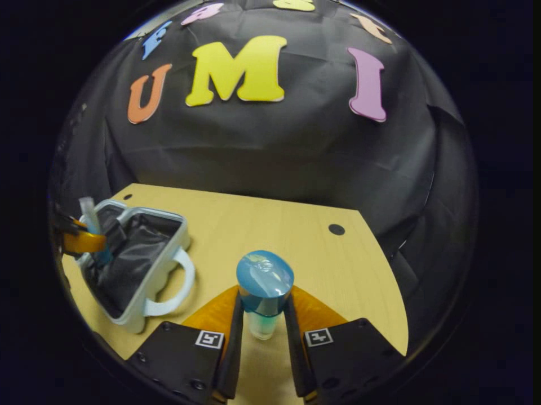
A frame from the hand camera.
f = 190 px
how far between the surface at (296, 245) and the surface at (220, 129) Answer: approx. 48cm
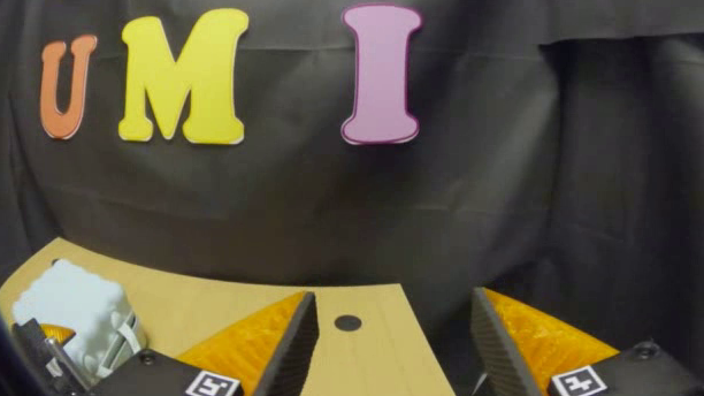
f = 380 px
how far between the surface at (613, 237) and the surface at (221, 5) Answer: approx. 108cm
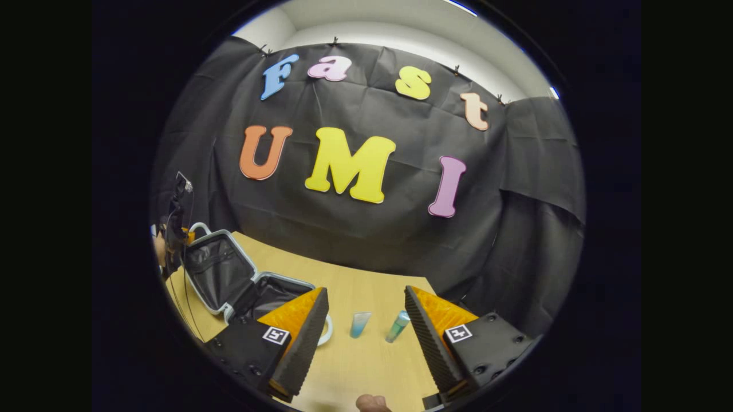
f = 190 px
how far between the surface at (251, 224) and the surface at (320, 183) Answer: approx. 50cm
